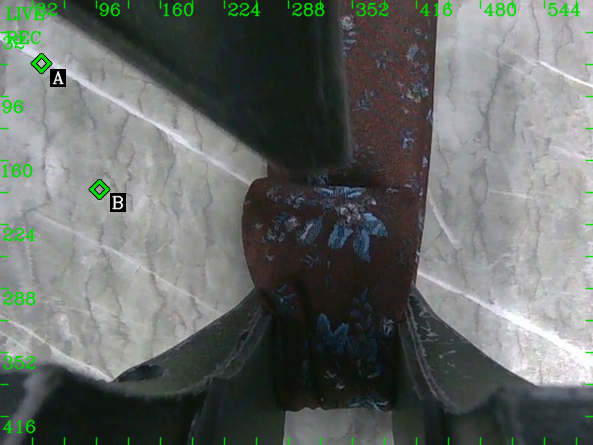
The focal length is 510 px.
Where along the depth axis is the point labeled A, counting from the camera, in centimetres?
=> The image puts the point labeled A at a depth of 17.1 cm.
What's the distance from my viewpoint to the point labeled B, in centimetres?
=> The point labeled B lies at roughly 16.6 cm from the camera.
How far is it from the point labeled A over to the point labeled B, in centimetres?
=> As the crow flies, the point labeled A to the point labeled B is 4.5 cm.
